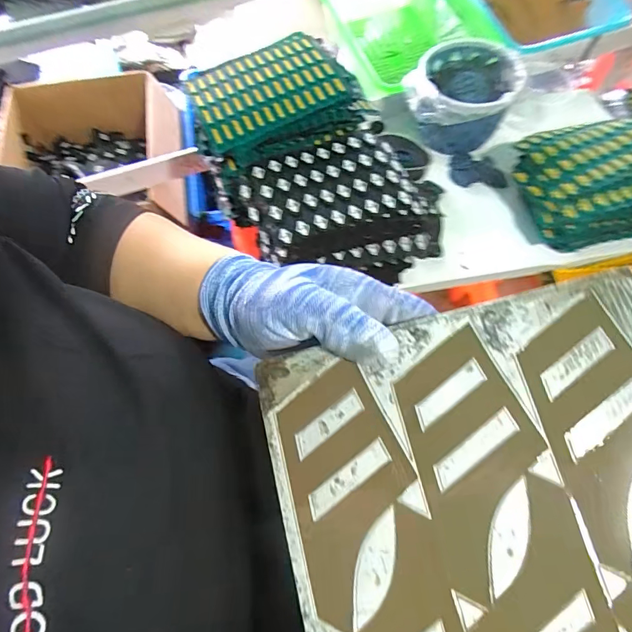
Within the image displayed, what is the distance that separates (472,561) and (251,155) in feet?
1.727

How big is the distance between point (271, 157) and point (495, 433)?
1.561ft

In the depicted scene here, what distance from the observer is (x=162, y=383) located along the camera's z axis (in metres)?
0.239

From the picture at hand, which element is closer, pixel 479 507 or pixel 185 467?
pixel 479 507

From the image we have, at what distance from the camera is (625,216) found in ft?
2.131

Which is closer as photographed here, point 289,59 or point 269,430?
point 269,430

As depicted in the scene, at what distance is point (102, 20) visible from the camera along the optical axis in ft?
2.844

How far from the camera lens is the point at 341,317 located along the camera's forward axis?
20.2 cm

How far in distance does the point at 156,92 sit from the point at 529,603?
46.63 inches

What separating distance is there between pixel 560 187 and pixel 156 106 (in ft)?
3.083

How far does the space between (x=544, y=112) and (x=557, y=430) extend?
772 mm

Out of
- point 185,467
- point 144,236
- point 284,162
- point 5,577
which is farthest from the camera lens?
point 284,162

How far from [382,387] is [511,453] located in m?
0.064

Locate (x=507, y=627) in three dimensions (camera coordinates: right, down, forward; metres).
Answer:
(0.080, 0.130, 0.186)

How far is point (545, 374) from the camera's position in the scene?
20.5 cm

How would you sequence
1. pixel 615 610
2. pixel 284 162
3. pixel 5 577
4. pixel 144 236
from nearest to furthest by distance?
pixel 5 577, pixel 615 610, pixel 144 236, pixel 284 162

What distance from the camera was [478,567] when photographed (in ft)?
0.624

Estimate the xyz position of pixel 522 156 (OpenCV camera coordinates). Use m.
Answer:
(0.342, -0.265, 0.703)

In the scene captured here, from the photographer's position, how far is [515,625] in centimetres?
18.6

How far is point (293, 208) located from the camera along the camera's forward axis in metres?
0.527

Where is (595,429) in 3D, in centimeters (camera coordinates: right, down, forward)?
(12.6, 5.1, 19.8)

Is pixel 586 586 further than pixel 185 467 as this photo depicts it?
No

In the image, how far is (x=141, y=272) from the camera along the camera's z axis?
29.6 centimetres
